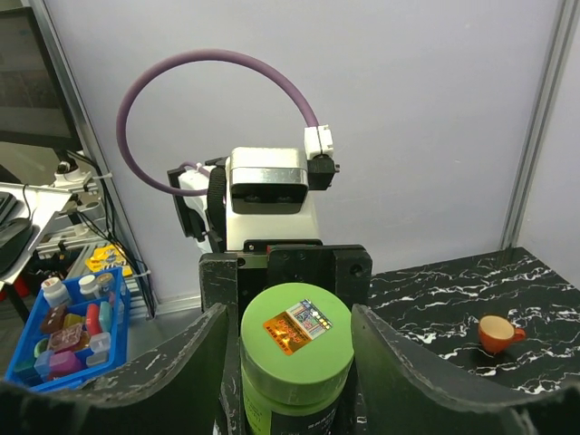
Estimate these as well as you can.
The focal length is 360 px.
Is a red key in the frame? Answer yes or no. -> No
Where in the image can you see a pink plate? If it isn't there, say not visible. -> not visible
Point to any lid, then give the depth in inches. If it isn't there, say not visible. -> (x=296, y=349), 5.4 in
